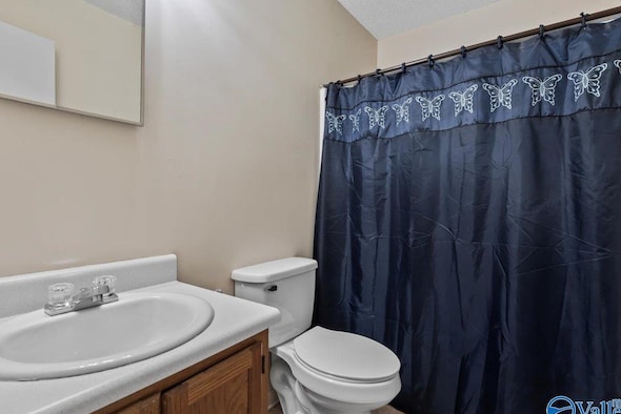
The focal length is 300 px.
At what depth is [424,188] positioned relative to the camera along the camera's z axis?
4.94ft

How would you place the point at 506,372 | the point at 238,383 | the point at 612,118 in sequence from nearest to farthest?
the point at 238,383 < the point at 612,118 < the point at 506,372

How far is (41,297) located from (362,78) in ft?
5.54

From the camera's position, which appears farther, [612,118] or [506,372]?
[506,372]

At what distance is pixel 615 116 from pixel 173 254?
5.68 ft

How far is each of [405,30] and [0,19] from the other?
231 centimetres

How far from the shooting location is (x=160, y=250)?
1.11m

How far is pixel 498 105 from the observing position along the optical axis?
1.32 m

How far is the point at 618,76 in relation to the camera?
108 cm

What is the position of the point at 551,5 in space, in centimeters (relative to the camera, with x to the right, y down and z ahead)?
(146, -122, 179)

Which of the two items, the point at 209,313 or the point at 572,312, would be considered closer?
the point at 209,313

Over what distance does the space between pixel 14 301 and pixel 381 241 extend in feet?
4.69

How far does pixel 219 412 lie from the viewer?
2.31 ft

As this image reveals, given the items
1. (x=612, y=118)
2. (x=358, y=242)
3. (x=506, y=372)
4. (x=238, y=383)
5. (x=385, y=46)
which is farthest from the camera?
(x=385, y=46)

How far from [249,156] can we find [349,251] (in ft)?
2.55

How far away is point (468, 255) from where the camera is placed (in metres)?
1.39

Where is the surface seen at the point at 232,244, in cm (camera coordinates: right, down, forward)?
(-35, 17, 137)

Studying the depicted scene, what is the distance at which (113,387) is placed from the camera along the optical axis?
0.51 metres

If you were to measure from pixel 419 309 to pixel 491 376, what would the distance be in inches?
16.2

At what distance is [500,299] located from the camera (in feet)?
4.33

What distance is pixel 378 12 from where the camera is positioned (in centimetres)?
207

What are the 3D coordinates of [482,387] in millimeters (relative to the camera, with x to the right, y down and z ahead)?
(802, 840, 1361)

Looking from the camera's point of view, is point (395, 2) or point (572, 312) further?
point (395, 2)
